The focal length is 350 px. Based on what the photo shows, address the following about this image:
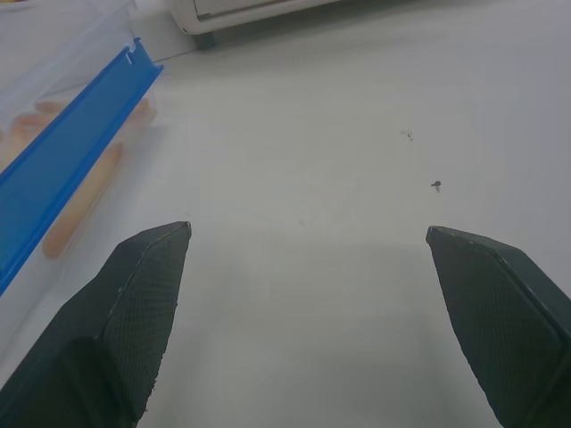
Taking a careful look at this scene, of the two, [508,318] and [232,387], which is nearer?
[508,318]

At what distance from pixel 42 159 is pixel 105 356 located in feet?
0.331

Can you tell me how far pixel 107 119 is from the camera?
158mm

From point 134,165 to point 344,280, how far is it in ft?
0.431

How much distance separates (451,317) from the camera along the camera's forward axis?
0.087 meters

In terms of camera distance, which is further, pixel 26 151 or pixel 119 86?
pixel 119 86

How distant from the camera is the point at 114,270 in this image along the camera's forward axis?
6.8 centimetres

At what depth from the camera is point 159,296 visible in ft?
0.254

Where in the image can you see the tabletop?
[339,134]

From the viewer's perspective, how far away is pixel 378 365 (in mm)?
100

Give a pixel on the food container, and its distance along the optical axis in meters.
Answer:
(63, 169), 0.135 meters

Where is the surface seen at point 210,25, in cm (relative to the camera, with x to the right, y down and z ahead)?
(-5.2, -13.0, 23.8)

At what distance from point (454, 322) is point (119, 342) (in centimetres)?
7.5

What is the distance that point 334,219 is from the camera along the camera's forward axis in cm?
14.5

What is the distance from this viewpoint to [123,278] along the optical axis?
0.065 m

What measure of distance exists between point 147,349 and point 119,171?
14.0cm

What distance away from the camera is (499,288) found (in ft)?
0.229

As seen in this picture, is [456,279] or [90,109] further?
[90,109]

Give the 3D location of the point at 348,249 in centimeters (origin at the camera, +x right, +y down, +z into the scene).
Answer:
(2.4, 1.3, 13.4)
